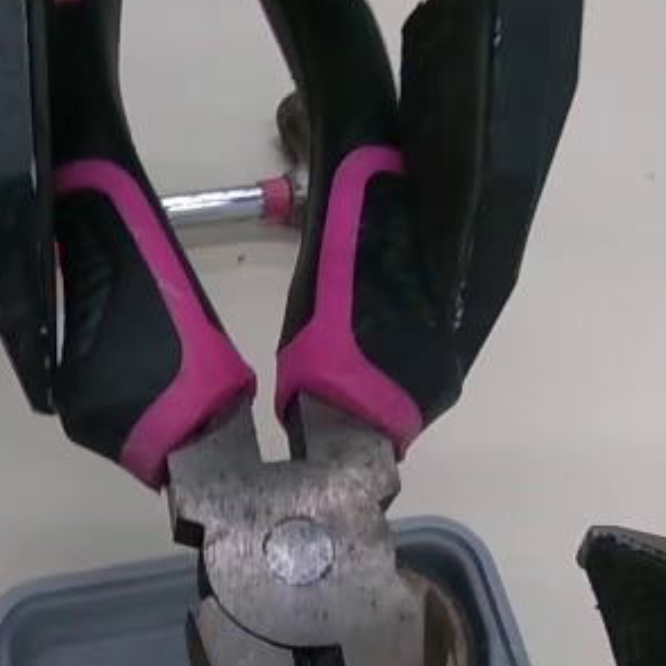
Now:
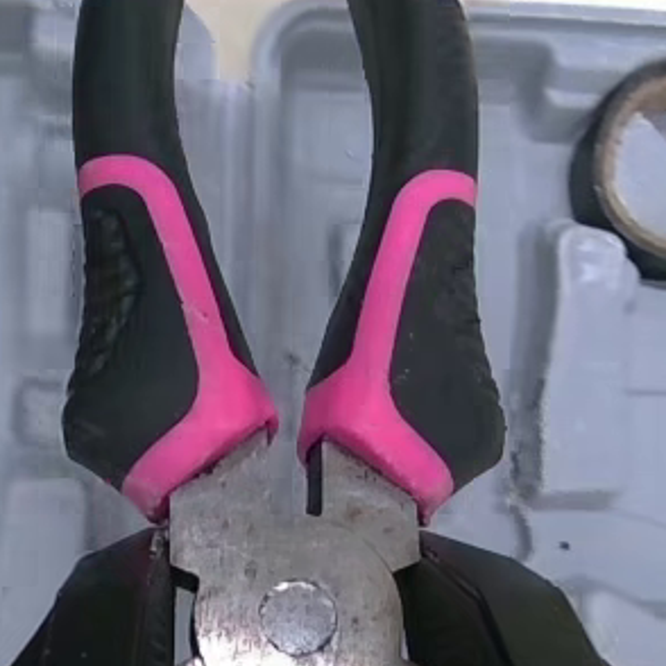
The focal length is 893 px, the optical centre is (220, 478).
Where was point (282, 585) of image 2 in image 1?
moved
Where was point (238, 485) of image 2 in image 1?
moved
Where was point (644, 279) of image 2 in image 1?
out of view
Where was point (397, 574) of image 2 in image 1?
on the gripper
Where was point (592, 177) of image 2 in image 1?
out of view
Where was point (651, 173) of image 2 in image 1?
hidden
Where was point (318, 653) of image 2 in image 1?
moved
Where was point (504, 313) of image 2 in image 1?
out of view
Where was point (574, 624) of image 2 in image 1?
on the gripper
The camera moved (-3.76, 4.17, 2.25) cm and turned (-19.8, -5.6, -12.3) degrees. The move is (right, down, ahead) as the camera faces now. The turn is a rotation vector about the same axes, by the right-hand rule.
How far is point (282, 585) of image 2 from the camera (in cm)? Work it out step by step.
Same point in image 1: it moved, so can't triangulate
Depth by eye ≈ 8.5 cm
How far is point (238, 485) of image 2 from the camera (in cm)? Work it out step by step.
Same point in image 1: it moved, so can't triangulate
Depth by eye ≈ 8.8 cm
